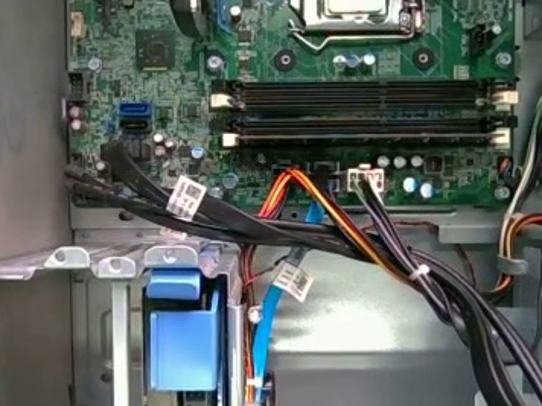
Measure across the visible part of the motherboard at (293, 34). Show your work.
Physical size ≈ 24.1 cm
Endpoints: (70, 34), (513, 34)
Size in pixels = 513 - 70 = 443 px
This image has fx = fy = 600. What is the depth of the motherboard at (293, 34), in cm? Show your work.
Distance from the camera = focal length · physical size / size in pixels = 600 · 24.1 / 443 = 32.6 cm
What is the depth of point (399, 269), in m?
0.279
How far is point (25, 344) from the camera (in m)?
0.274
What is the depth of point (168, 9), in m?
0.330
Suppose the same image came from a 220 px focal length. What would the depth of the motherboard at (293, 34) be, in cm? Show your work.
Distance from the camera = focal length · physical size / size in pixels = 220 · 24.1 / 443 = 12.0 cm
